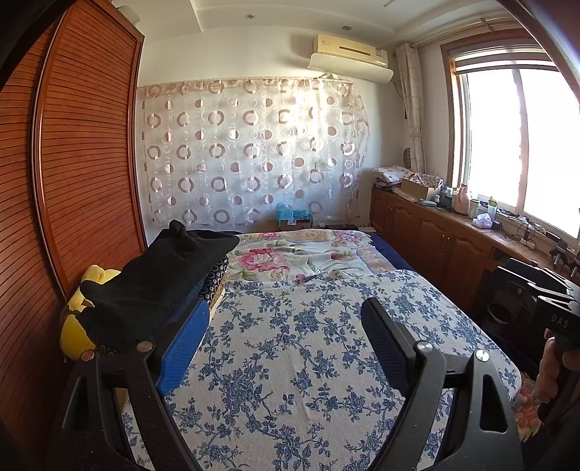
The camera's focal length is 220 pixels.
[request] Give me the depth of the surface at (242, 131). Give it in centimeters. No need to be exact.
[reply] 175 centimeters
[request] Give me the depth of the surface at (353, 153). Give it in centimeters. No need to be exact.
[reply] 198 centimeters
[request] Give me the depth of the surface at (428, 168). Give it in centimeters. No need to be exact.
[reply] 175 centimeters
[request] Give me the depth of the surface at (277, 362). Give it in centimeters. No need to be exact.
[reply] 29 centimeters
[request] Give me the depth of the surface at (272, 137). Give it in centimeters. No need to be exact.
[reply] 182 centimeters
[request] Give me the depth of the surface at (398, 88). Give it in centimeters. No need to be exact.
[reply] 174 centimeters
